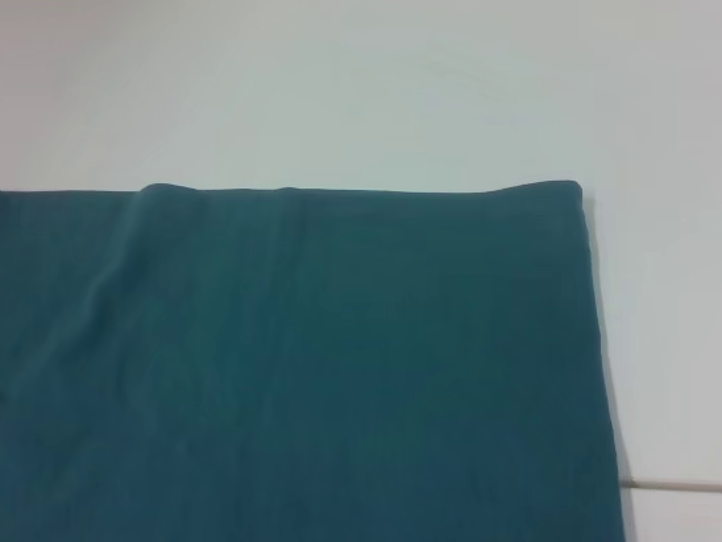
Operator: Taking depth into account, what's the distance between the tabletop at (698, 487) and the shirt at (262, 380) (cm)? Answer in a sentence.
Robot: The estimated distance from the shirt at (262, 380) to the tabletop at (698, 487) is 18.6 centimeters.
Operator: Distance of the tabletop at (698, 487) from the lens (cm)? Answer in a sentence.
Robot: From the lens, the tabletop at (698, 487) is about 31.5 centimeters away.
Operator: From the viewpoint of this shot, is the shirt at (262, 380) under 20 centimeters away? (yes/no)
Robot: No.
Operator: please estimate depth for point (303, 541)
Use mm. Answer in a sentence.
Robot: The range from the camera to point (303, 541) is 307 millimeters.
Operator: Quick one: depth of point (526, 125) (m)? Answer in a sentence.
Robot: Point (526, 125) sits 0.499 meters from the camera.
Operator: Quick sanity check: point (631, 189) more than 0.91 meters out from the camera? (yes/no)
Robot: No.
